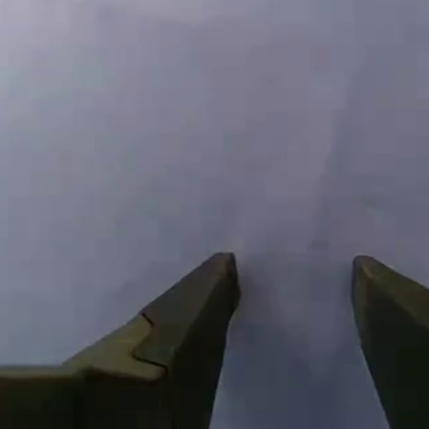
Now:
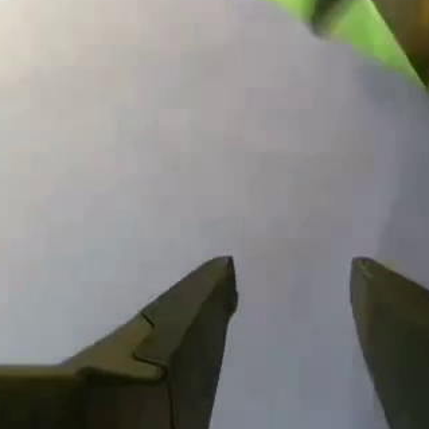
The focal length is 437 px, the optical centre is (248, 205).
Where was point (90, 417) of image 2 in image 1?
on the gripper
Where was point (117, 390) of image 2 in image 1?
on the gripper
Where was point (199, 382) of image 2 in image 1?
on the gripper
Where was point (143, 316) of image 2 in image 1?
on the gripper
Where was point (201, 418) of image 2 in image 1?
on the gripper
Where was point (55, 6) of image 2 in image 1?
out of view
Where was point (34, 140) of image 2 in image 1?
out of view
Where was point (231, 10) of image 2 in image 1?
out of view
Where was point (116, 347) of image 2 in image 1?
on the gripper
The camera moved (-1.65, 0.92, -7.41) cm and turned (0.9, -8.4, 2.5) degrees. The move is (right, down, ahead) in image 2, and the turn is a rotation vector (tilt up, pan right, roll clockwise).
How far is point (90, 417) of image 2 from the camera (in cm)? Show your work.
In image 1: it moves with the camera, so can't triangulate
Depth ≈ 3.6 cm
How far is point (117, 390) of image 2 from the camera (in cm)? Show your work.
In image 1: it moves with the camera, so can't triangulate
Depth ≈ 4.0 cm
